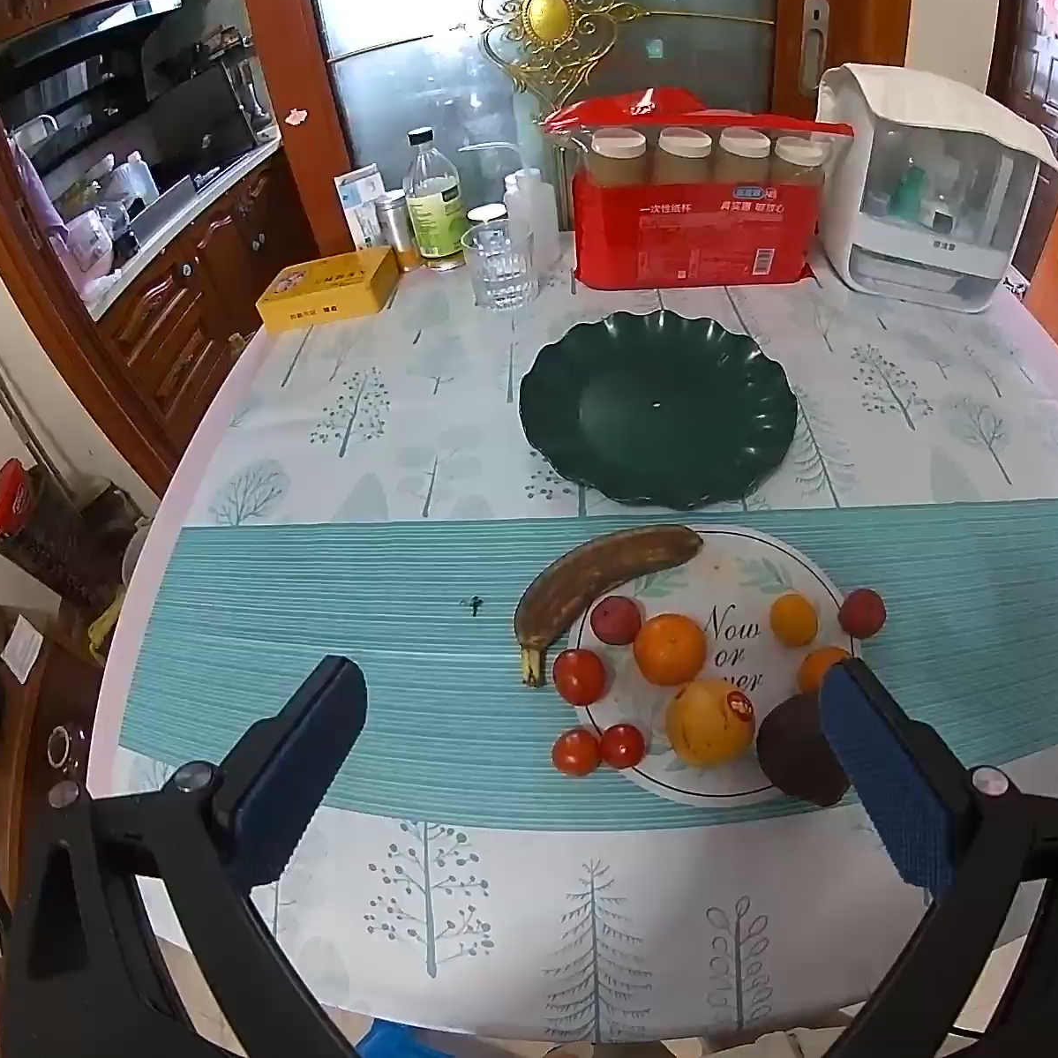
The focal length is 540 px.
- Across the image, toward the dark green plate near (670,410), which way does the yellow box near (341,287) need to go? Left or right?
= right
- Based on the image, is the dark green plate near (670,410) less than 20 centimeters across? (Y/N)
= N
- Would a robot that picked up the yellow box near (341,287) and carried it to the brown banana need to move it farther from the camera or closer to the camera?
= closer
